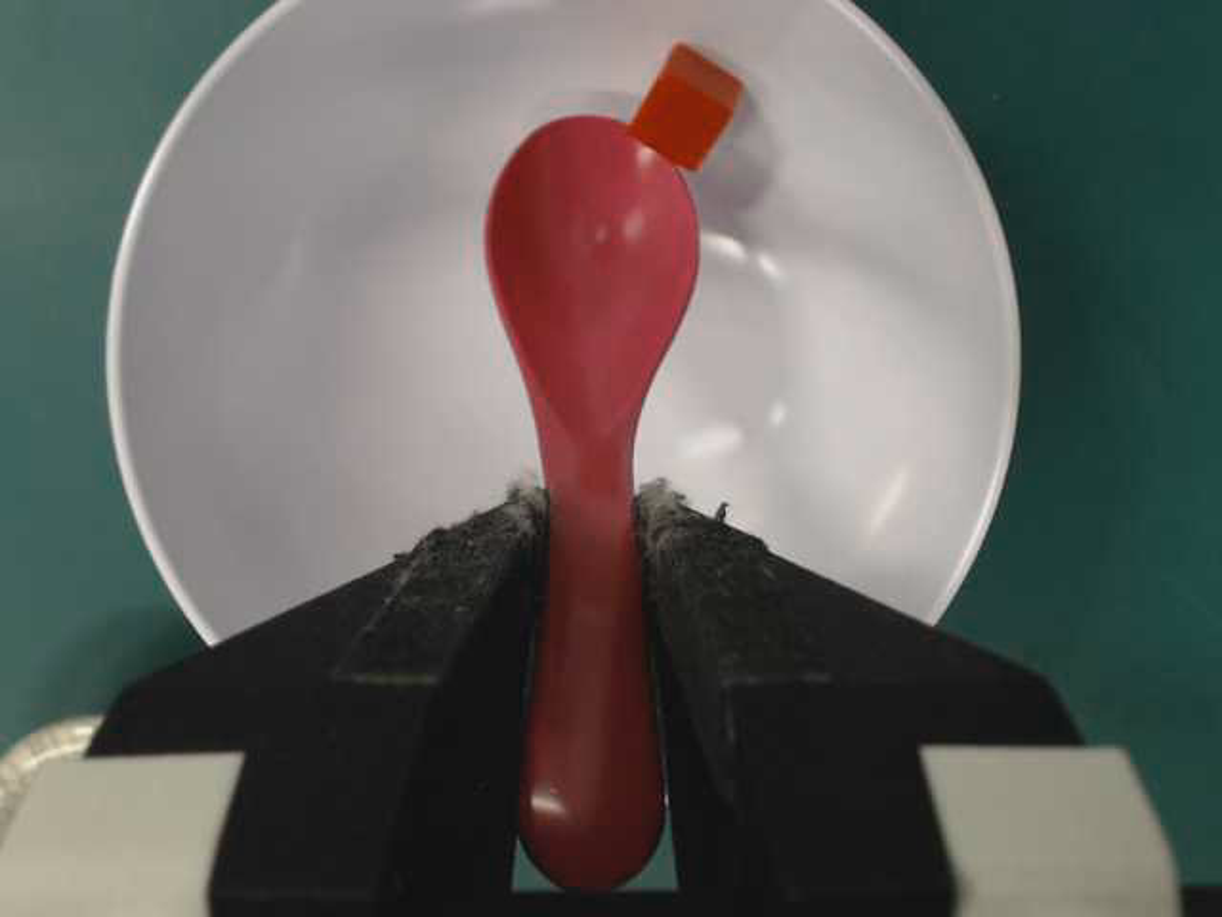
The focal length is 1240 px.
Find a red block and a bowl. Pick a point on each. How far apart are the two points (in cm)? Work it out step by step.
Red block: pixel (686, 106), depth ≈ 22.3 cm
Bowl: pixel (249, 346), depth ≈ 23.6 cm
Offset in the image plane ≈ 9.2 cm
Depth offset = 23.6 - 22.3 = 1.3 cm
Total distance = √(offset in the image plane² + depth offset²) = √(9.2² + 1.3²) = 9.3 cm
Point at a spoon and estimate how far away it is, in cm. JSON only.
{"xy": [589, 383], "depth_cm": 15.8}
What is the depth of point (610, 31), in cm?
22.7
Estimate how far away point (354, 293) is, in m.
0.25
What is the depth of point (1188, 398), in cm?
26.9
